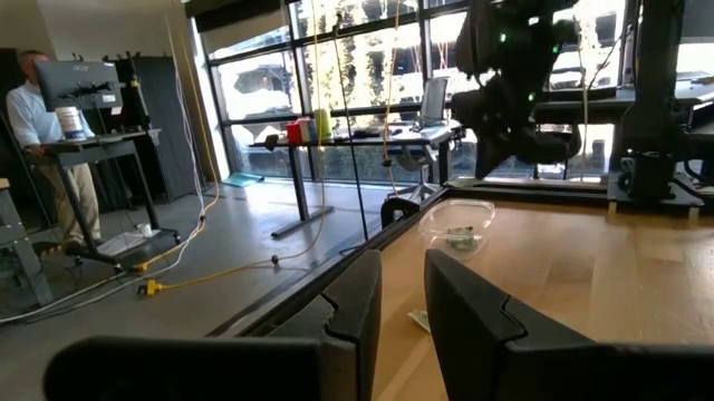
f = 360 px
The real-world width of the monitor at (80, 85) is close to 0.31 meters.
